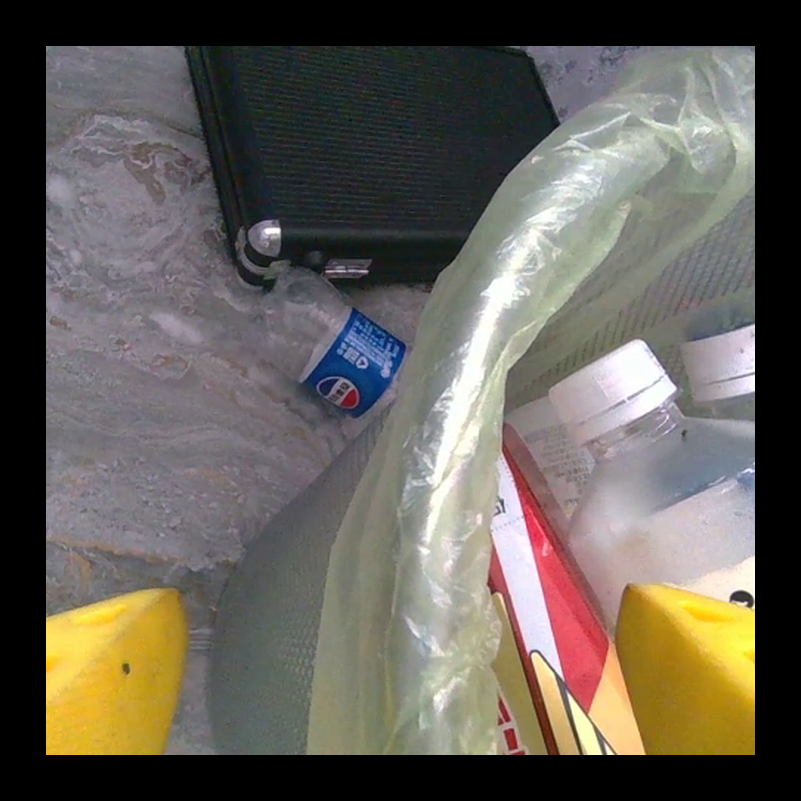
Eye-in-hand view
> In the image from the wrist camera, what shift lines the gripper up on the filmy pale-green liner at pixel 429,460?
0.3 cm to the right; 3.6 cm up
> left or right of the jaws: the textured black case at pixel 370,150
left
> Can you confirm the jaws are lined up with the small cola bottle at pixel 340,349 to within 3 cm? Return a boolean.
false
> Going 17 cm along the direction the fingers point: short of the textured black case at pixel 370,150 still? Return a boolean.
true
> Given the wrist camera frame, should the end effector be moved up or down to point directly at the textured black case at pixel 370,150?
up
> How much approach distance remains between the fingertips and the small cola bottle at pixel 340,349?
approx. 24.6 cm
